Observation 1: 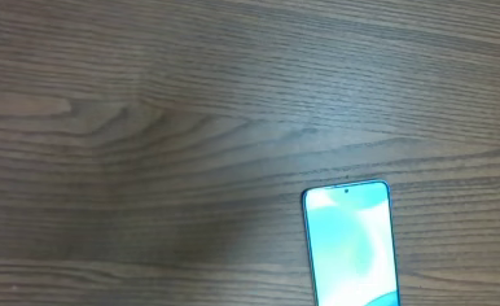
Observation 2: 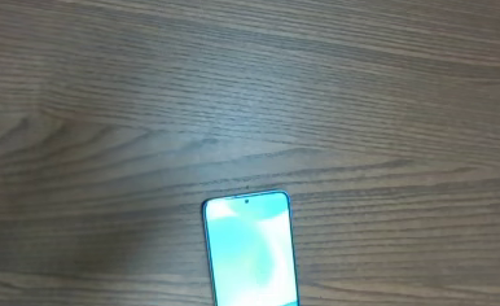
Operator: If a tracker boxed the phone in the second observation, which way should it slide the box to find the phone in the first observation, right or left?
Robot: Right
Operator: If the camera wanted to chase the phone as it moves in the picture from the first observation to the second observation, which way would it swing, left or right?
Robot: Left
